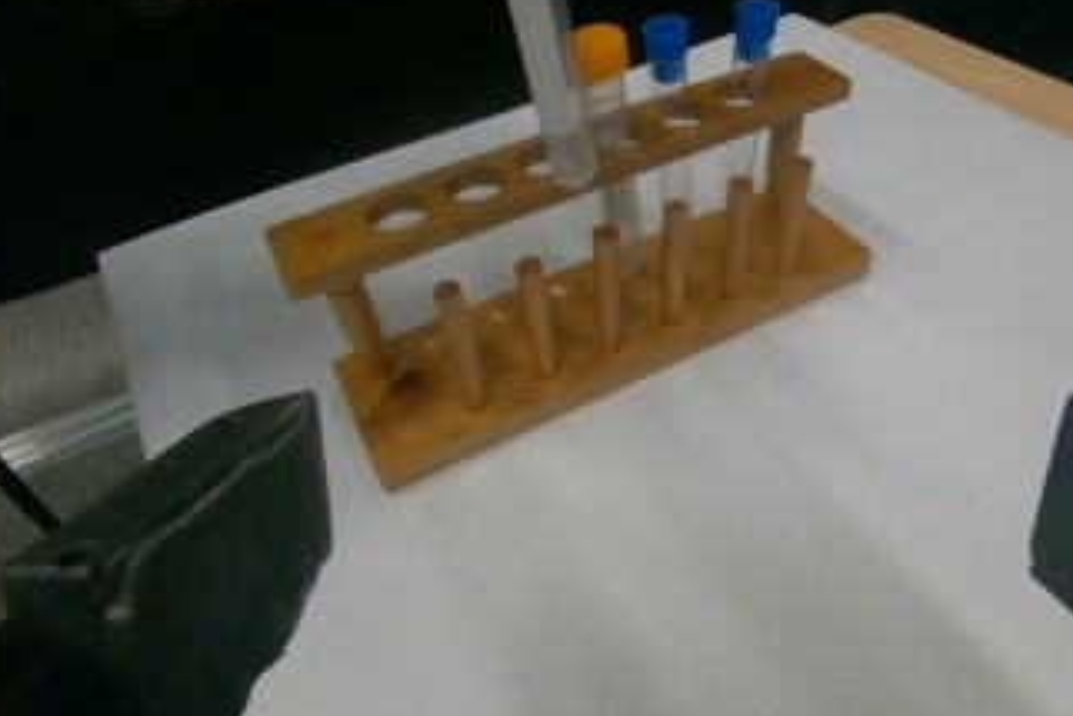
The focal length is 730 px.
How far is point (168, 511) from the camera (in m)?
0.062
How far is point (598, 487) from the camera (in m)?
0.274
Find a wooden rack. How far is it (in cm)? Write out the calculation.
Position in the image: (451, 387)
Edges: (352, 350), (802, 157)
Span in the image = √((802 − 352)² + (350 − 157)²) = 490 px
Actual span ≈ 19.4 cm
Depth = focal length × actual span / span in the image = 730 × 19.4 / 490 = 28.9 cm
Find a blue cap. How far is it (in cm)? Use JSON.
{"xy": [751, 44], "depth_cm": 27.5}
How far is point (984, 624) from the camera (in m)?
0.230
